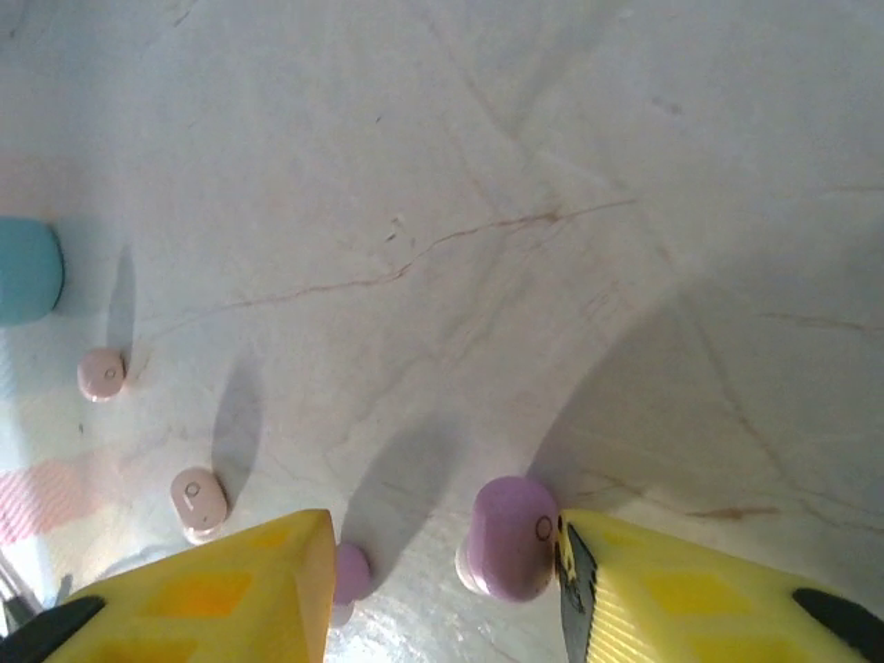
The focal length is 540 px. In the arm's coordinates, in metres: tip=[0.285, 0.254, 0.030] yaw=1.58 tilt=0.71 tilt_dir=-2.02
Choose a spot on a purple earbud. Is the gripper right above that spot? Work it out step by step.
Purple earbud: pixel (513, 536)
Going straight down, the gripper lands at: (468, 521)
Error right in the picture ~ 0.008 m
Error up in the picture ~ 0.000 m
Picture right, in the arm's axes = (cos(yaw), sin(yaw)) = (cos(1.58), sin(1.58)) = (-0.009, 1.000)
Picture up, in the arm's axes = (-sin(yaw), cos(yaw)) = (-1.000, -0.009)
Move = error right * picture right + error up * picture up = 0.008 * (-0.009, 1.000) + 0.000 * (-1.000, -0.009) = (0.000, 0.008) m
New position = tip + move = (0.285, 0.254) + (0.000, 0.008) = (0.285, 0.262) m
Distance to move = sqrt(0.000**2 + 0.008**2) = 0.008 m
Lined up (within 0.02 m)? 0.008 < 0.02, so yes
